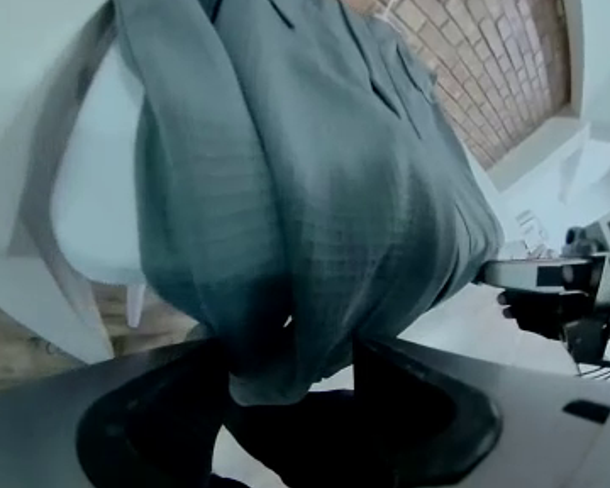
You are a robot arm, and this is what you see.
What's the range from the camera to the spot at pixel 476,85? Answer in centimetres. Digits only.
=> 81.9
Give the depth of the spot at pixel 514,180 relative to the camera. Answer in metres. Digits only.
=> 1.487
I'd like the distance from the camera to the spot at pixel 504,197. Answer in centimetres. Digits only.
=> 161.9
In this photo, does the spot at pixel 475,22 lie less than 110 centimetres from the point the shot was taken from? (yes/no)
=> yes
